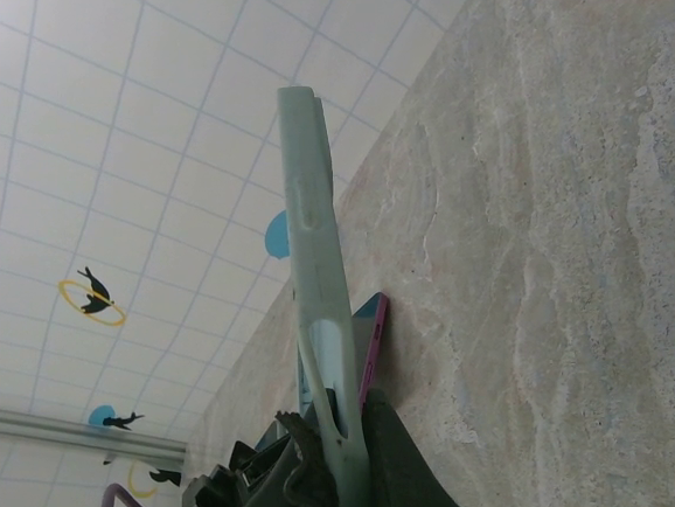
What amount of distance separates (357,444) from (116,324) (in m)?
0.727

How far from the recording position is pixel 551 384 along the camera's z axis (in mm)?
222

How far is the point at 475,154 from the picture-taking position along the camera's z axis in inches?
13.52

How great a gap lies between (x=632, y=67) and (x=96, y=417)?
0.952 metres

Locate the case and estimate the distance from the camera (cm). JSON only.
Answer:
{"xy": [312, 247], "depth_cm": 9.5}

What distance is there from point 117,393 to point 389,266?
64.1cm

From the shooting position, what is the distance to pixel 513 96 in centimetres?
32.6

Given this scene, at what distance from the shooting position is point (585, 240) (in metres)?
0.232

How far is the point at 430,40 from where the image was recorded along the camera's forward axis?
493 millimetres

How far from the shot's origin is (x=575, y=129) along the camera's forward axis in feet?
0.861

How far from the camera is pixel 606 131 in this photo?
24.2 cm

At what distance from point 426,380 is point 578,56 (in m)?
0.228

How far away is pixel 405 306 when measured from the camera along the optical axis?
361 mm

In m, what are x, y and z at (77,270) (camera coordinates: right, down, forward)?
(-0.365, 0.024, 0.641)

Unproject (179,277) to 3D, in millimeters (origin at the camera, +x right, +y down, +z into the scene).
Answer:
(-230, 35, 666)

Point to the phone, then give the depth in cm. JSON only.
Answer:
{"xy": [367, 346], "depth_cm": 35.7}

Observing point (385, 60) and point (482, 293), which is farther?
point (385, 60)

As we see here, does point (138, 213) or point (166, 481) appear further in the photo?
point (166, 481)

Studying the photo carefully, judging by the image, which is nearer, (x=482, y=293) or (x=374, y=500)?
(x=374, y=500)
